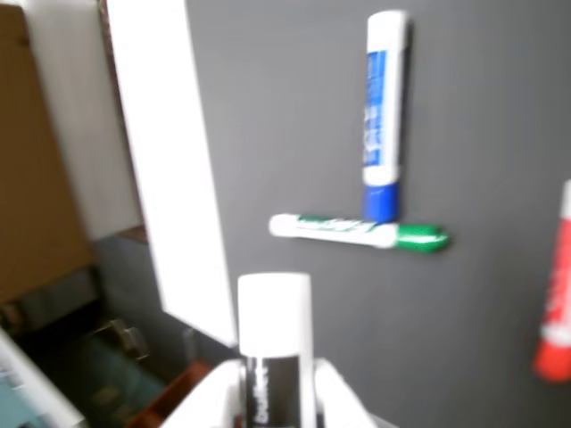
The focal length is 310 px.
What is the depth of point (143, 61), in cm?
33.1
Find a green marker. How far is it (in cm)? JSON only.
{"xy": [356, 232], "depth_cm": 22.6}
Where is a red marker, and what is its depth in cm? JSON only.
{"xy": [558, 313], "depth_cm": 15.5}
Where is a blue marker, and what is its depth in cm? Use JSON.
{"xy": [384, 133], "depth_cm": 19.6}
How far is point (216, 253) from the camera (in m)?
0.37
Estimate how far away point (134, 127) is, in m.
0.39
